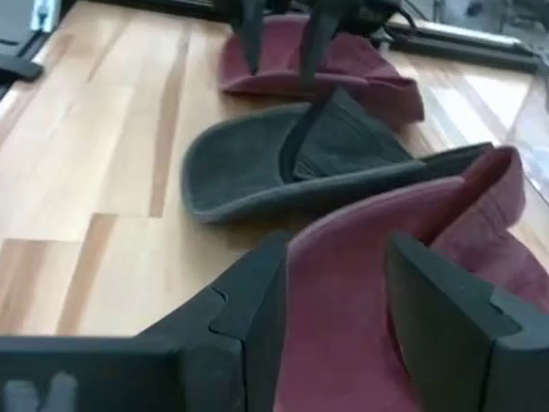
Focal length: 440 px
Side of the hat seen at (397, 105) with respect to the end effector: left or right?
right
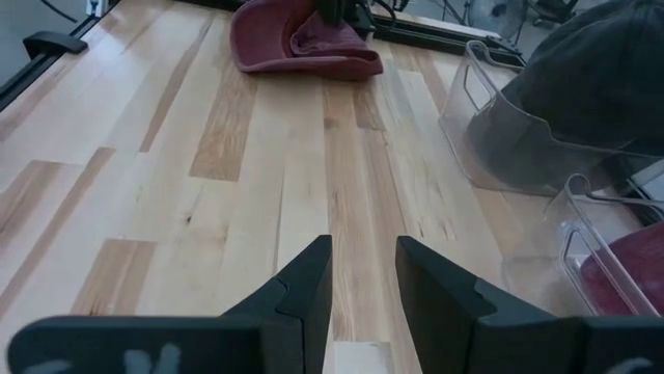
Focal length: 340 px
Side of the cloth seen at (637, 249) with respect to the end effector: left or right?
right
